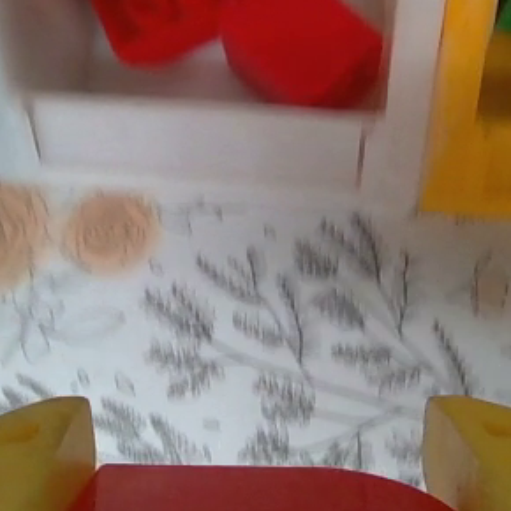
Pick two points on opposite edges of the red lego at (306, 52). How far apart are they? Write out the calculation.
True span ~ 4.5 cm
Edges: (243, 0), (361, 98)
Span in pixels = sqrt((361 - 243)**2 + (98 - 0)**2) = 153 px
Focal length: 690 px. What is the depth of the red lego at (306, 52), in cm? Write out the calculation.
Distance = focal length * true span / span in pixels = 690 * 4.5 / 153 = 20.3 cm
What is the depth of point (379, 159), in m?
0.180
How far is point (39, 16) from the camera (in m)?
0.196
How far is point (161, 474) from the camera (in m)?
0.090
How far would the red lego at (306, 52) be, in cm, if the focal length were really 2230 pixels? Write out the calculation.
Distance = focal length * true span / span in pixels = 2230 * 4.5 / 153 = 65.6 cm
